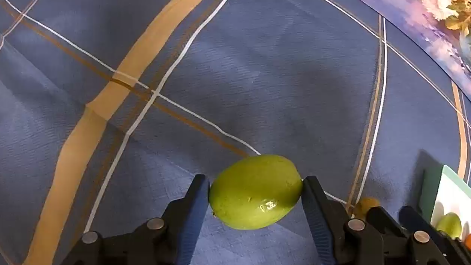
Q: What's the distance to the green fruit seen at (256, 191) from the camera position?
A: about 108 millimetres
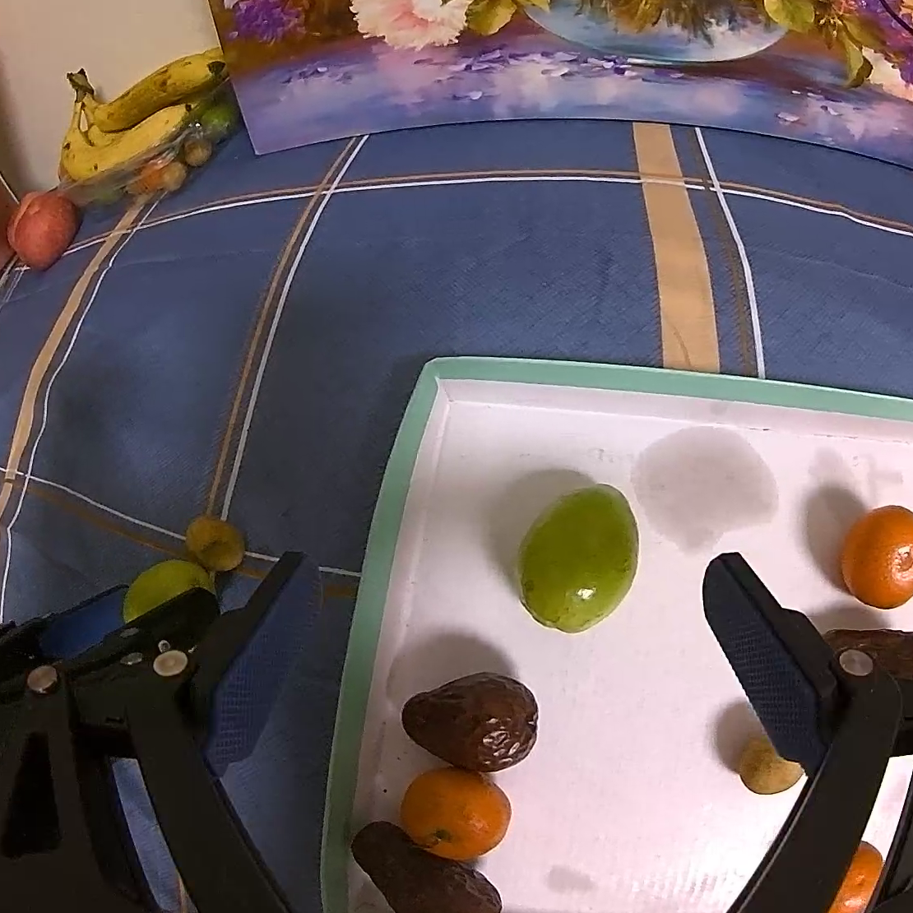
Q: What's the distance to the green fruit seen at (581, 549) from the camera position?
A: about 150 millimetres
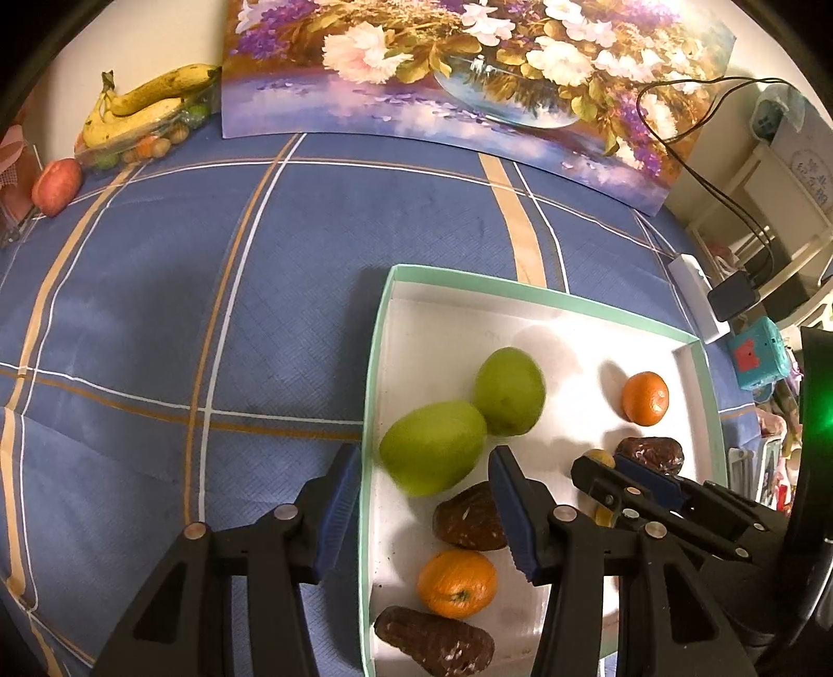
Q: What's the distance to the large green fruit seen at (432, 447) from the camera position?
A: about 126 millimetres
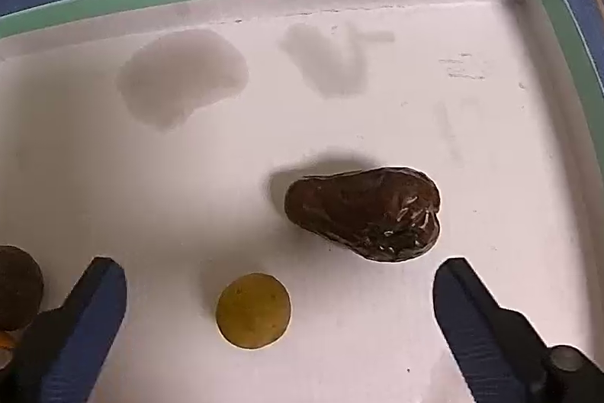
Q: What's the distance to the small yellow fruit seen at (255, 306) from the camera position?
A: about 146 millimetres
